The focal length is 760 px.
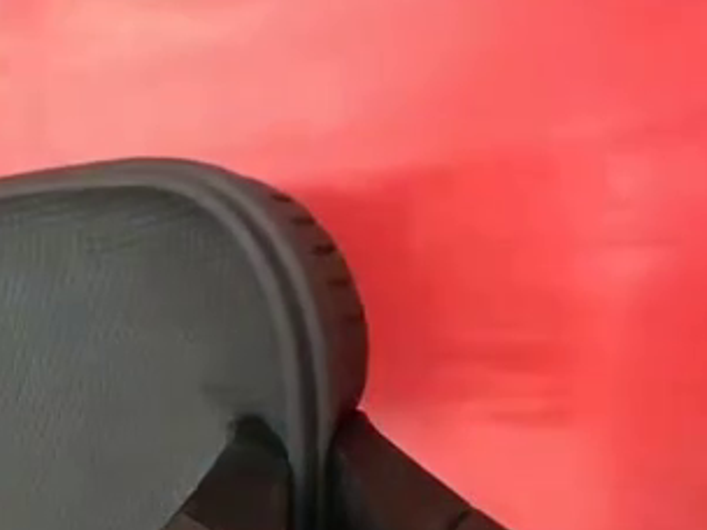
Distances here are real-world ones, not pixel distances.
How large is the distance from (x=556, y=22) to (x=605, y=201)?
4.0 cm

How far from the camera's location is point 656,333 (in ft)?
0.57

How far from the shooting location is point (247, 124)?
0.575 ft

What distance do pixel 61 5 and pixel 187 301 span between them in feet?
0.31

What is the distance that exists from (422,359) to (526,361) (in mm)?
23

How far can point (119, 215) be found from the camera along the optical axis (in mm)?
123

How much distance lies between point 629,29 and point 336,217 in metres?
0.07

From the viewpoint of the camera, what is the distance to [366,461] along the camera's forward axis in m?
0.09

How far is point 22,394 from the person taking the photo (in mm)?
134

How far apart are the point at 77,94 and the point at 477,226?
0.323 ft

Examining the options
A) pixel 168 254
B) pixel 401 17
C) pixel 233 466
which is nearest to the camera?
pixel 233 466

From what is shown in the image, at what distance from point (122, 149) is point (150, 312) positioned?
0.07 m

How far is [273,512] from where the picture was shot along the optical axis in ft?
0.24

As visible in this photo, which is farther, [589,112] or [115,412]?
[589,112]

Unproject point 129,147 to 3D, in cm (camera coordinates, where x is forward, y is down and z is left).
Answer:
(17.7, -2.8, 5.4)

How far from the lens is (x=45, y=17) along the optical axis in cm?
17.5

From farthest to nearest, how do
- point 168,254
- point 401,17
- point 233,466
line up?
point 401,17
point 168,254
point 233,466

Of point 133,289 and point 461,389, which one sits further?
point 461,389

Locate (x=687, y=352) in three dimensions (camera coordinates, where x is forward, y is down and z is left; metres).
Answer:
(0.175, 0.019, -0.072)

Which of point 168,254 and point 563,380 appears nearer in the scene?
point 168,254

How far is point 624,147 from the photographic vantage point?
174mm

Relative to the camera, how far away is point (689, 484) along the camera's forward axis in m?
0.18

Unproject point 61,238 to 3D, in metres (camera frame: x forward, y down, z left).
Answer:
(0.128, -0.005, 0.052)
